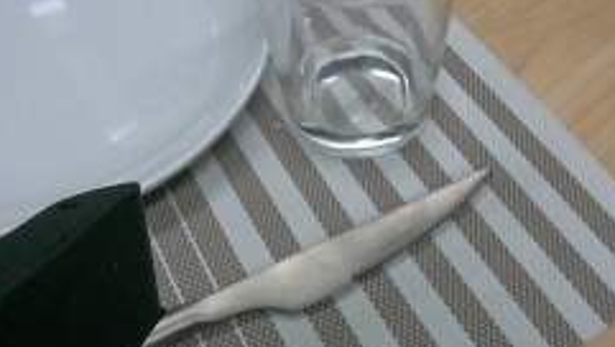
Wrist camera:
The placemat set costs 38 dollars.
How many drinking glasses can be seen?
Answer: There is one drinking glass.
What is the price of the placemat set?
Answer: The placemat set costs 38 dollars.
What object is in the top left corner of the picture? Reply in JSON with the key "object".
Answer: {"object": "white plate"}
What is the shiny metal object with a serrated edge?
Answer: A knife
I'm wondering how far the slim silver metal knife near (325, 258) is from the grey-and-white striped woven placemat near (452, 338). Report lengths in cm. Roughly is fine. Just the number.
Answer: 5
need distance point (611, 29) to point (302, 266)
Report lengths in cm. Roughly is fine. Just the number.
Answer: 20
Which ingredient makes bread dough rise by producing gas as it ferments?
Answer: Yeast
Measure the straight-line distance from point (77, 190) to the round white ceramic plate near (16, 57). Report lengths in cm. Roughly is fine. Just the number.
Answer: 9
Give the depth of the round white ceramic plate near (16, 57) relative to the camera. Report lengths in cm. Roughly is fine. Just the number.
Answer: 29
